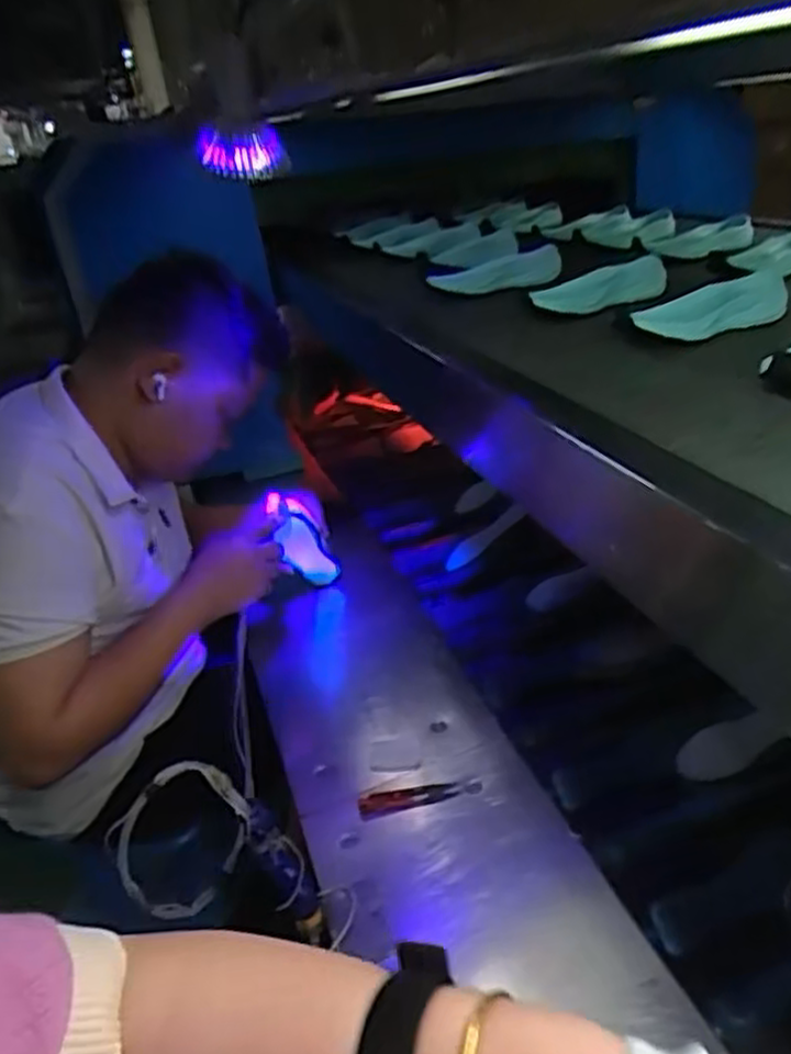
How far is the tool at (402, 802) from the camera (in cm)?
81.9
